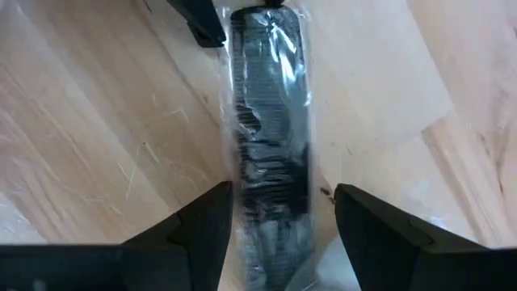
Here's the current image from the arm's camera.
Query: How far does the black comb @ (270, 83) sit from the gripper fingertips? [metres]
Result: 0.047
